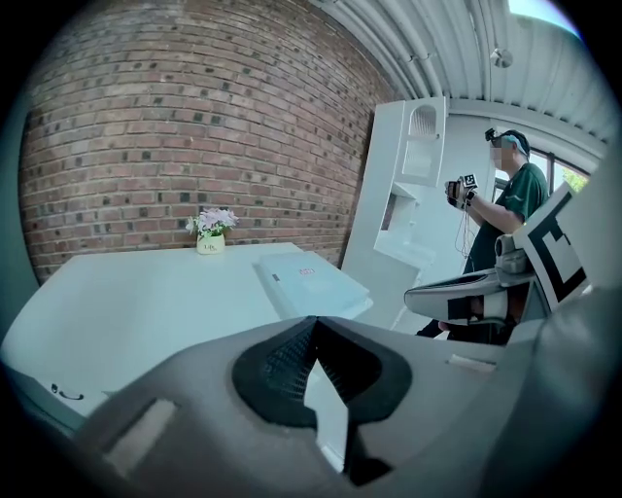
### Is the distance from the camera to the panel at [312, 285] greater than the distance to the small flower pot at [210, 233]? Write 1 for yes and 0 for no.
0

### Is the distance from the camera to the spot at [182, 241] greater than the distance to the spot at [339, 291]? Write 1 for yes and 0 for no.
1

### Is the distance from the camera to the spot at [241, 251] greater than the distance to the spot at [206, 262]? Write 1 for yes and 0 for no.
1

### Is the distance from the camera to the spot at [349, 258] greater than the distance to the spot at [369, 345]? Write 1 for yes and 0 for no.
1

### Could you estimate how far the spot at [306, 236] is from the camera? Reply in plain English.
That's 100.2 centimeters.

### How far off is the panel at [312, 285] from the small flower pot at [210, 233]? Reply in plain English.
I get 44.0 centimeters.

